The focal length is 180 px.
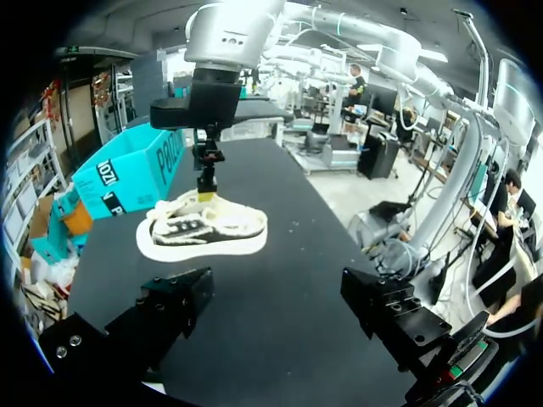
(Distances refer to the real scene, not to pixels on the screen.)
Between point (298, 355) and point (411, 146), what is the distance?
14.667 ft

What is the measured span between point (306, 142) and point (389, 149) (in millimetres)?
1138

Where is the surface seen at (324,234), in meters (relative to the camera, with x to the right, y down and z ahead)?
(0.100, 0.054, 0.360)

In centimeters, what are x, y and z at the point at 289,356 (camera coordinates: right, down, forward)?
(1.8, 20.2, 18.2)

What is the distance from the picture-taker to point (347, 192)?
1790mm

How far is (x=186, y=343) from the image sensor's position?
0.584 feet

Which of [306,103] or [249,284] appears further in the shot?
[306,103]

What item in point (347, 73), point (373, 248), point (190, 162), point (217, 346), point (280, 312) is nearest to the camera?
point (217, 346)

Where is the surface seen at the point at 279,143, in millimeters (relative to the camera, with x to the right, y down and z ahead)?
(28, -563, 1491)

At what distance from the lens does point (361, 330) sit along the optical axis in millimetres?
209

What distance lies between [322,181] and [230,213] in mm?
1723

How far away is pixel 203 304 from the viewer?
8.7 centimetres

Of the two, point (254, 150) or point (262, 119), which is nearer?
point (254, 150)

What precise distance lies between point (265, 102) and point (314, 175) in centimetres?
110.5

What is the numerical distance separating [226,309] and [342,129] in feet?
7.88

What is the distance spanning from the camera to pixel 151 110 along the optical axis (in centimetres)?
15.6

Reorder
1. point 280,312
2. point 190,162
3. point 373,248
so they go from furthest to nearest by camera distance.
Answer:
point 373,248
point 190,162
point 280,312

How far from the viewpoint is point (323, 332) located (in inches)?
8.27

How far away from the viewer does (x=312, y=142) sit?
2.30 meters

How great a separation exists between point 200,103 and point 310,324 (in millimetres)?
328

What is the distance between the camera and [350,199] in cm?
170.6

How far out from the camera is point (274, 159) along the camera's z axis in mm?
617
